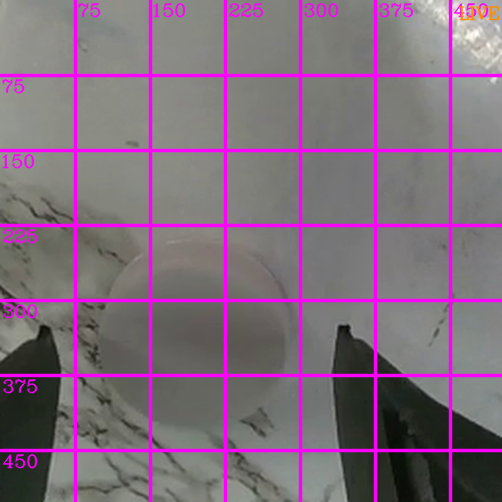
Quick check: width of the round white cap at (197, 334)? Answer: 4.0cm.
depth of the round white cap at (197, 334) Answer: 16.1cm.
